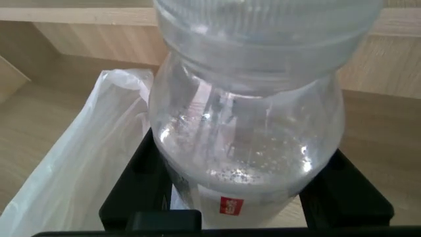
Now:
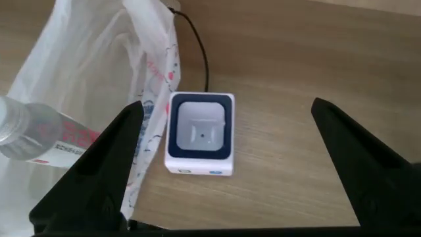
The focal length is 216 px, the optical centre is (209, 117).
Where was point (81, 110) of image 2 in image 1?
[98, 174]
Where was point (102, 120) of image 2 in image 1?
[112, 183]
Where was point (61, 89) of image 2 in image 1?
[84, 157]
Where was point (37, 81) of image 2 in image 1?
[62, 153]
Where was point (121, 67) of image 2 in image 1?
[135, 139]
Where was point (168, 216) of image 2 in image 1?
out of view
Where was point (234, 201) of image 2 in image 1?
out of view
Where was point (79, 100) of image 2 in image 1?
[98, 165]
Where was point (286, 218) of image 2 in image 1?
out of view
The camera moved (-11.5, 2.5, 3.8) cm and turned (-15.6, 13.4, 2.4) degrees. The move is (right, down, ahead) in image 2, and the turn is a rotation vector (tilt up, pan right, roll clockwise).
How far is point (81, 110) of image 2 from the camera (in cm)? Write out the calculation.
Match in image 1: (98, 174)
Lens distortion: small
With the camera's turn undone = (98, 174) rotated by (15.6, -13.4, -2.4) degrees = (32, 124)
Parallax in x = 32 - 81 = -49 px
Pixels from centre = 32 - 209 = -177 px
Depth = (focal length * move right - pixels from centre * move ahead) / parallax = (216 * (-11.5) - (-177) * 3.8) / (-49) = (-2484 - (-672.6)) / (-49) = -1811.4 / (-49) = 37.0 cm
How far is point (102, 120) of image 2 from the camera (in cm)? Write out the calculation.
Match in image 1: (112, 183)
Lens distortion: small
With the camera's turn undone = (112, 183) rotated by (15.6, -13.4, -2.4) degrees = (52, 132)
Parallax in x = 52 - 102 = -50 px
Pixels from centre = 52 - 209 = -157 px
Depth = (focal length * move right - pixels from centre * move ahead) / parallax = (216 * (-11.5) - (-157) * 3.8) / (-50) = (-2484 - (-596.6)) / (-50) = -1887.4 / (-50) = 37.7 cm
